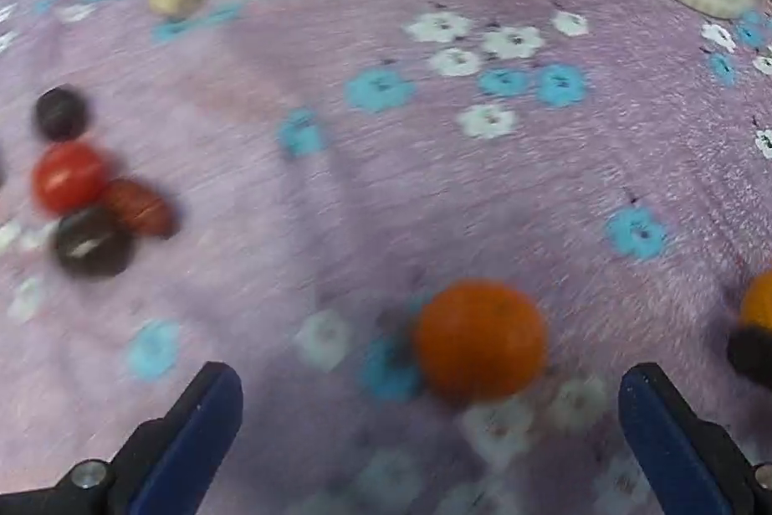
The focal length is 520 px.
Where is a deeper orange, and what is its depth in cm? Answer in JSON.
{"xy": [481, 339], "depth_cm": 12.7}
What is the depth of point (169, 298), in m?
0.15
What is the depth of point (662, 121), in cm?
20.2
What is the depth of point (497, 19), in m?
0.23
